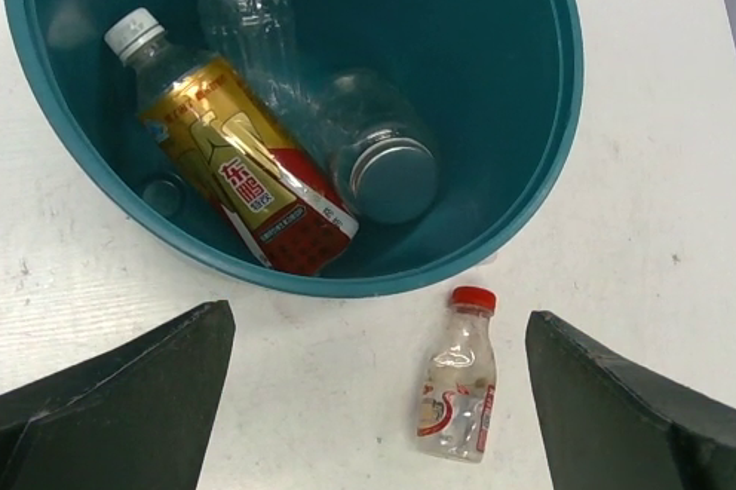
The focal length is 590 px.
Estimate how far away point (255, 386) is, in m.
0.47
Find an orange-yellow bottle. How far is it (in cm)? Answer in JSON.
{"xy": [238, 164], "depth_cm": 33.5}
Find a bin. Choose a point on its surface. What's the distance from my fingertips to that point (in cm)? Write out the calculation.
Where the fingertips would meet: at (376, 320), depth ≈ 14.9 cm
Bin: at (518, 24), depth ≈ 30.7 cm
Ahead = object depth − fingertip depth = 30.7 − 14.9 = 15.8 cm
Right of the fingertips ≈ 7.0 cm
Down from the fingertips ≈ -13.8 cm
Distance = √(ahead² + right² + down²) = √(15.8² + 7.0² + (-13.8)²) = 22.1 cm
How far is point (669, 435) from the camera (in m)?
0.07
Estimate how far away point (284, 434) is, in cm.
47.7
